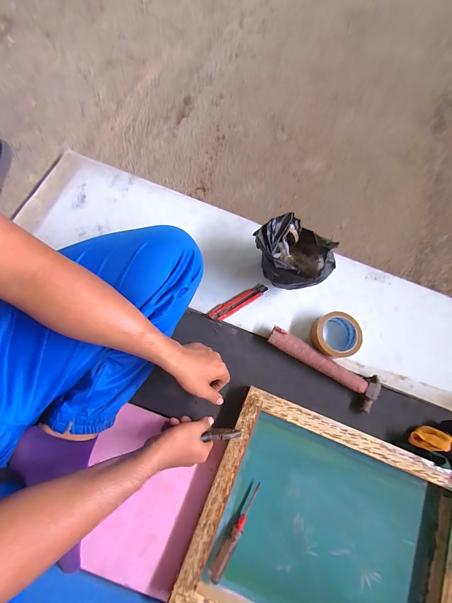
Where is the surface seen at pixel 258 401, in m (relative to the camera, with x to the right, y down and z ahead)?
(0.067, 0.200, 0.517)

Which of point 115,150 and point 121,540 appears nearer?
point 121,540

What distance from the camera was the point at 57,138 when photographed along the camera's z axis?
0.719 metres

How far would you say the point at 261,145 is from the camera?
732mm

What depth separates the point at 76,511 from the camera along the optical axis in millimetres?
317

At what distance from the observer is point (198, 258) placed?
503mm

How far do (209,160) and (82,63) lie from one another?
1.641 feet

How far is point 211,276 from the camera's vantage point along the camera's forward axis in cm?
62.5

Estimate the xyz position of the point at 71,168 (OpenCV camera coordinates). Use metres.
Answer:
(-0.390, -0.340, 0.682)

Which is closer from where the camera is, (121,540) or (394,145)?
(121,540)

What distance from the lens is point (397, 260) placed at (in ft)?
2.150

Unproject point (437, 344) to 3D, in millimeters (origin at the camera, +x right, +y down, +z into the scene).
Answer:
(498, 100, 583)

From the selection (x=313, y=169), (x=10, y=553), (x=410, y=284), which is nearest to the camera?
(x=10, y=553)

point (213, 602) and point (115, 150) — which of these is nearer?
point (213, 602)

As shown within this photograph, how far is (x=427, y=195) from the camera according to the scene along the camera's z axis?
68.0 cm

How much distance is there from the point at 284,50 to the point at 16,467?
1.229m

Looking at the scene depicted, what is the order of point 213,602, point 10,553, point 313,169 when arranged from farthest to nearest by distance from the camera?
point 313,169, point 213,602, point 10,553

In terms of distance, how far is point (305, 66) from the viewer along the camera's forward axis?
2.640 ft

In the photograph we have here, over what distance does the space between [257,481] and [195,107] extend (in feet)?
3.220

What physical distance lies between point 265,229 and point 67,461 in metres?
0.551

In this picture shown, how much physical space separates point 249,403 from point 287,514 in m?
0.220

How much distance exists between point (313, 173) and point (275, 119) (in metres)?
0.228

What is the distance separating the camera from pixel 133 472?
37.7cm
